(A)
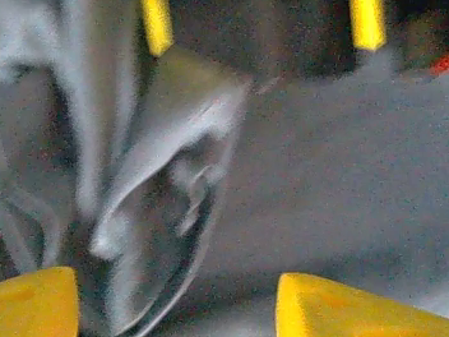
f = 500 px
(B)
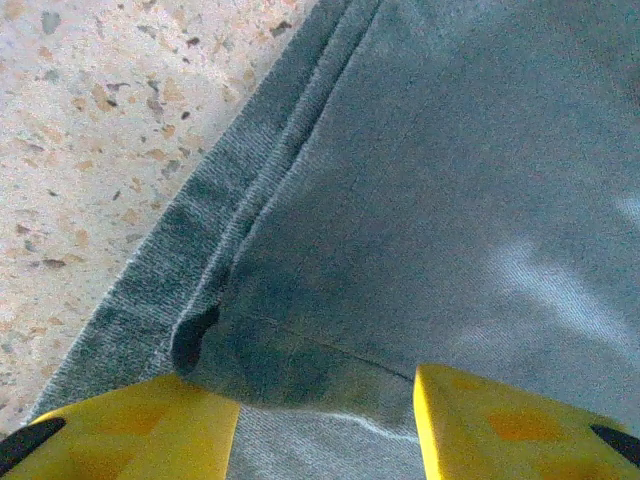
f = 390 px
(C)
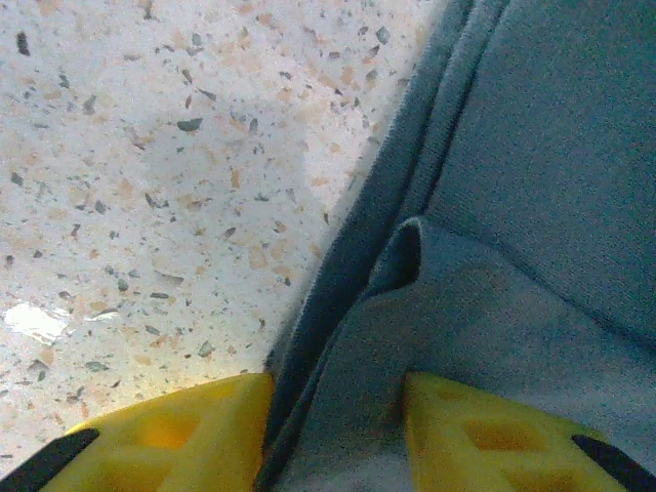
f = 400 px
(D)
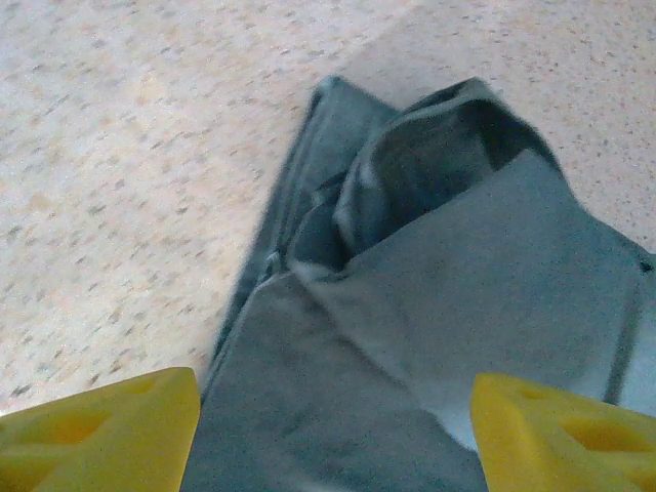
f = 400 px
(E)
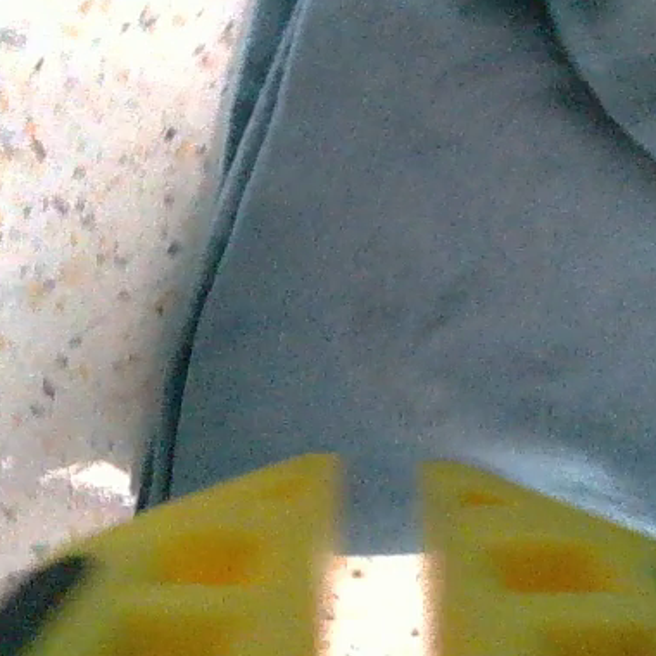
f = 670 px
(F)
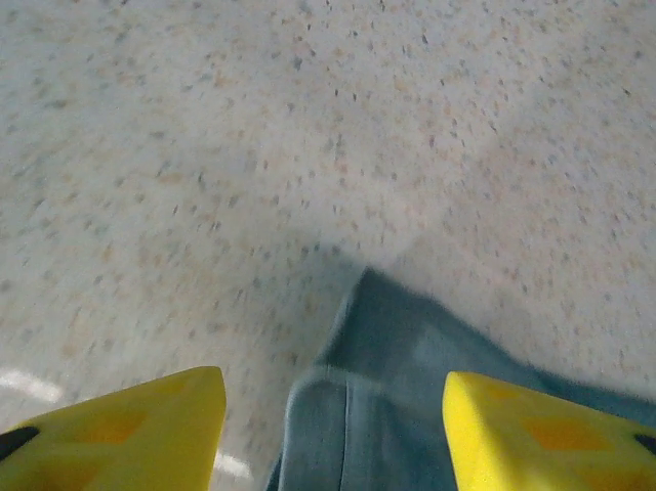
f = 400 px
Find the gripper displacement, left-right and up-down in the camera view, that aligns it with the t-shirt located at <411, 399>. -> right by 3.3 cm / down by 6.2 cm
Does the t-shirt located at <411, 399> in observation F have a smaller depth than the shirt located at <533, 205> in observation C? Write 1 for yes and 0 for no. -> 0
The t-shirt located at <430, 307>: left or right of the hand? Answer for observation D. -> right
